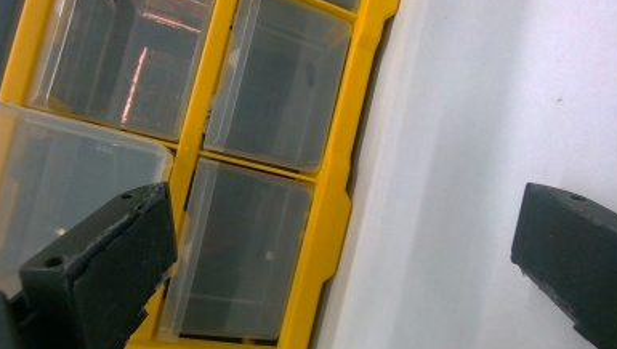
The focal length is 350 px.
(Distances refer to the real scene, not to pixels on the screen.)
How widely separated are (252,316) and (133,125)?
147 millimetres

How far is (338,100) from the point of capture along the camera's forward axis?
0.249 m

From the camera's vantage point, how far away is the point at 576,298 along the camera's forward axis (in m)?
0.071

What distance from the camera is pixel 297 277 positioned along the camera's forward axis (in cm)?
24.3

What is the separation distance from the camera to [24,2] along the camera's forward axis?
0.194 m

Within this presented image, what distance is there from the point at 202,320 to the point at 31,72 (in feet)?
0.588

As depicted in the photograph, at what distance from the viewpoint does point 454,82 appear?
173mm

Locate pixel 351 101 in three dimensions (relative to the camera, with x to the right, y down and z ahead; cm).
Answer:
(3.1, -5.2, 24.6)

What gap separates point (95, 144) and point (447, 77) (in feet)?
0.657

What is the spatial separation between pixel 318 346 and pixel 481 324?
150mm

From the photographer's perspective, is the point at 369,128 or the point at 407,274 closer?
the point at 407,274

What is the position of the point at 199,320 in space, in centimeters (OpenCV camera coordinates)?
(-7.1, 9.6, 22.8)

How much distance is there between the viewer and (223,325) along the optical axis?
0.233m

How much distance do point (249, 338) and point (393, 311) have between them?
0.370ft

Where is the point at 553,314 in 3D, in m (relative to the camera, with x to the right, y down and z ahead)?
(0.074, 0.042, 0.103)

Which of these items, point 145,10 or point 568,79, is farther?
point 145,10

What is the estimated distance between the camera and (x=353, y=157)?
10.40 inches

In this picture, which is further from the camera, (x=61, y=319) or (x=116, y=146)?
(x=116, y=146)

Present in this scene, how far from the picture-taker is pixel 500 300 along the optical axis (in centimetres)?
12.1

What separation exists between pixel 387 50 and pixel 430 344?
194 millimetres

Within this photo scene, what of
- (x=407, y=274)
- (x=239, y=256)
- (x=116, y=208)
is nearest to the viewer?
(x=116, y=208)

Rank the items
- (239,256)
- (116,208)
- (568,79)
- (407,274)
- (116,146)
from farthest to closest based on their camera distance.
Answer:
(239,256) > (116,146) > (407,274) > (568,79) > (116,208)

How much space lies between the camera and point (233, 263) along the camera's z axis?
0.233 meters
